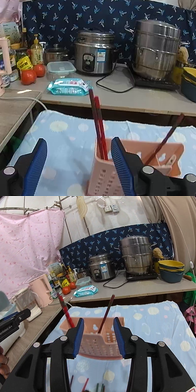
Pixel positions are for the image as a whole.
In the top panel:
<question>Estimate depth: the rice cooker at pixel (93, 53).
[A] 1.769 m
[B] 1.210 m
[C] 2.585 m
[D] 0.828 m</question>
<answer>D</answer>
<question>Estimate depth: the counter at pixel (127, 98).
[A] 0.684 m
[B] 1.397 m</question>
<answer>A</answer>
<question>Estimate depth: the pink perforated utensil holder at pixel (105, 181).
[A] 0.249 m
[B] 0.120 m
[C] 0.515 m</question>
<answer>A</answer>
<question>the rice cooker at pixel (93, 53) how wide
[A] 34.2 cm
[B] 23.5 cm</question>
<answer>B</answer>
